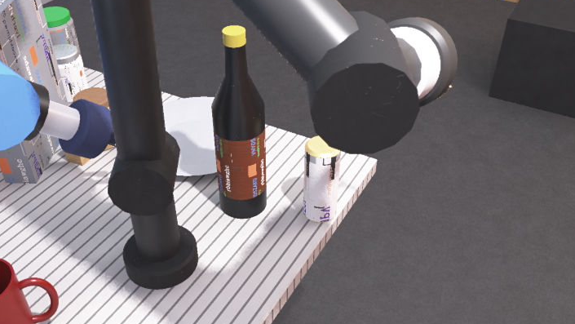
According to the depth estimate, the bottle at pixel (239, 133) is 831 millimetres from the camera.
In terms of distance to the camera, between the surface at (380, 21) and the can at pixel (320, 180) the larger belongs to the can at pixel (320, 180).
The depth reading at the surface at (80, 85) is 1183 millimetres.
